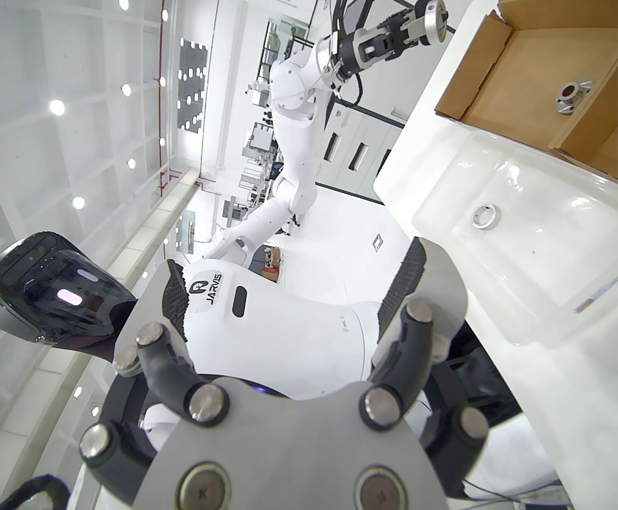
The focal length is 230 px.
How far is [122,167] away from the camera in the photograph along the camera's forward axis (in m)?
4.405

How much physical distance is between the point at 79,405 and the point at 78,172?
11.834 feet

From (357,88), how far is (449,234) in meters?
0.700

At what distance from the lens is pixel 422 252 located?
0.088 m

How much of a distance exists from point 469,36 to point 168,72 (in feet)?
19.877

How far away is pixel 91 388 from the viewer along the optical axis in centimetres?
349.6

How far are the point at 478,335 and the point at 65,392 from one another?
192.52 inches

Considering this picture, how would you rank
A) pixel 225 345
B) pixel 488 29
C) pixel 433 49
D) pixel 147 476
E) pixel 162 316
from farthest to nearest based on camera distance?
1. pixel 433 49
2. pixel 488 29
3. pixel 225 345
4. pixel 162 316
5. pixel 147 476

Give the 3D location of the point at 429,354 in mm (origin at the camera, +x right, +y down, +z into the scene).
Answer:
(39, 31, 65)

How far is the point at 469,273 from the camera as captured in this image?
43.1 centimetres

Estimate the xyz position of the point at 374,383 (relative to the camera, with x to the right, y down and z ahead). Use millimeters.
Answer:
(21, 37, 62)

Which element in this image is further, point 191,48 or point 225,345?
point 191,48

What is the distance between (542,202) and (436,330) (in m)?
0.436

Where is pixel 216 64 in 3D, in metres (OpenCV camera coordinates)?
(-1.585, -3.676, 4.536)

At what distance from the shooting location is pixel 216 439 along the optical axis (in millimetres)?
50

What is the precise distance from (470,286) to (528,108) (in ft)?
1.109

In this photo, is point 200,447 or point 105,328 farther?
point 105,328

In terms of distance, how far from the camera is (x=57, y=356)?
3.184 m

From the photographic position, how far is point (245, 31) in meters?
4.202

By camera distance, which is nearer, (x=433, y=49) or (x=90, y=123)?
(x=433, y=49)

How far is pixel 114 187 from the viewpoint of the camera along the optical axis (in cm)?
433.6

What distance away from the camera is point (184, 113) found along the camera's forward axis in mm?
5232

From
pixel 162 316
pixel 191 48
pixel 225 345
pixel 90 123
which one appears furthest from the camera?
pixel 191 48
